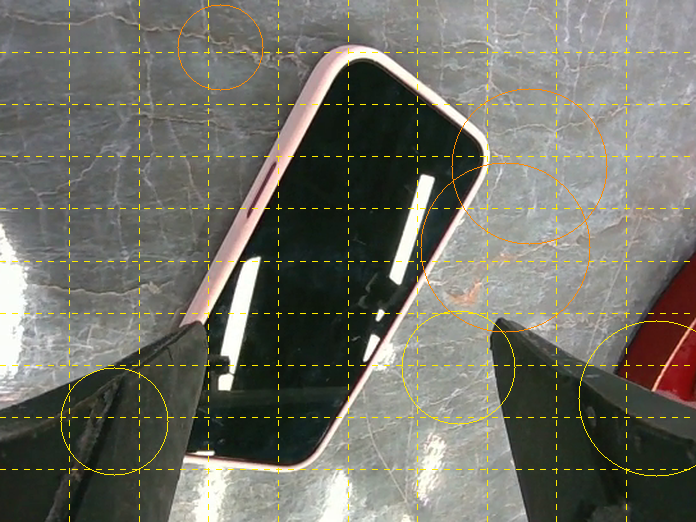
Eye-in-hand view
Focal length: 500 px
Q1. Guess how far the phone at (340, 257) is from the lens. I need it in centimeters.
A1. 17.2

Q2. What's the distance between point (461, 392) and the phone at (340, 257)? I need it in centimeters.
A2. 11.8

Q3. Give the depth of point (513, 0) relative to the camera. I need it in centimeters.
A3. 17.7

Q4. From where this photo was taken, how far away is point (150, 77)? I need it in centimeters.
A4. 13.6

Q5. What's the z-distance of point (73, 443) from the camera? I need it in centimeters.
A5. 7.9

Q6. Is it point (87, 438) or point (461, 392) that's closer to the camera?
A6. point (87, 438)

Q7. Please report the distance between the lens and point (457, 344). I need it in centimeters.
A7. 23.4

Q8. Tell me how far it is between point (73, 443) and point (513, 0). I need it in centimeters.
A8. 18.7

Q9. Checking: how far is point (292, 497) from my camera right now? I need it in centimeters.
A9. 22.4

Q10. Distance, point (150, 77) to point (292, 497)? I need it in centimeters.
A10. 18.1

